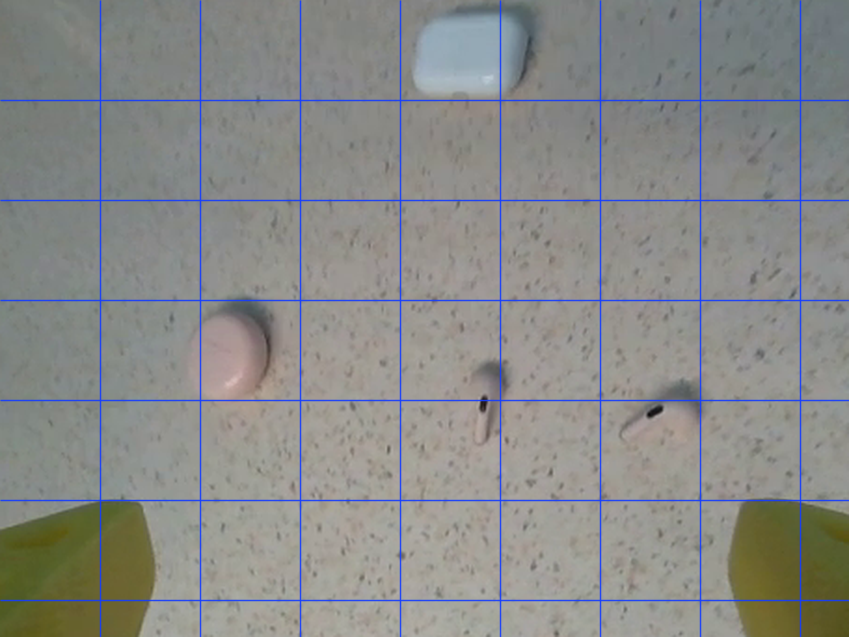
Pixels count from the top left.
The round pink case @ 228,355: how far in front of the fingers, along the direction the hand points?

Projected onto the approach axis, the distance from the fingertips to the round pink case @ 228,355 comes to 9.9 inches.

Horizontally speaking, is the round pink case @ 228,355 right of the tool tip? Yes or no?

no

